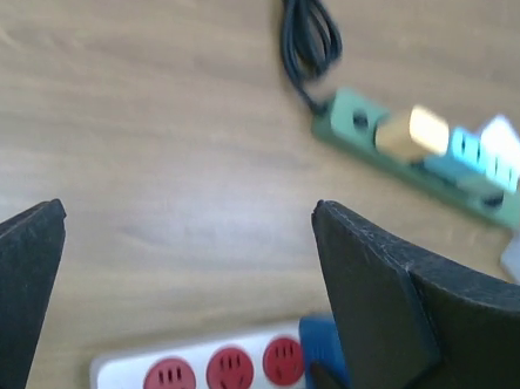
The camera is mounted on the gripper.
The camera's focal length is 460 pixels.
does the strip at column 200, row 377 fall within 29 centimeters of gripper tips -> Yes.
